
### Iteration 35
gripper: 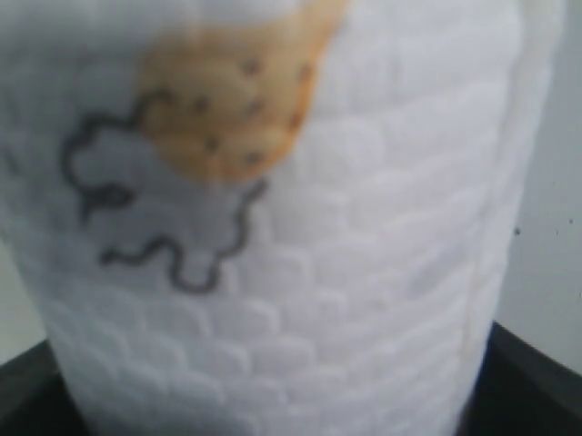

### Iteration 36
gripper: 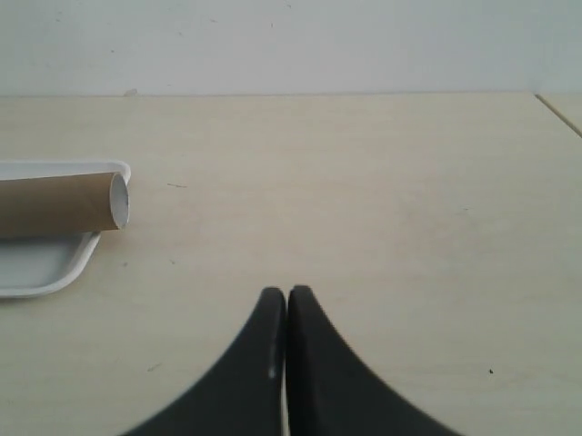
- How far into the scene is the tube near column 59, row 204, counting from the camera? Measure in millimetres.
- 367 mm
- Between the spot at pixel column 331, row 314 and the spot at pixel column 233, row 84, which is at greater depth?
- The spot at pixel column 233, row 84
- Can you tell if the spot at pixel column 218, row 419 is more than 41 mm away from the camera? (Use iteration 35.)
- Yes
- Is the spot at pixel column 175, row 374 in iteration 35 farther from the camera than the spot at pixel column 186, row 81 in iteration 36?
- No
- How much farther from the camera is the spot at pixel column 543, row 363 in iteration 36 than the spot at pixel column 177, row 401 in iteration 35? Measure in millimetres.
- 240 mm
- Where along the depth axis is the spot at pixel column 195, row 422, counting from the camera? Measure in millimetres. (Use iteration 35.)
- 61 mm
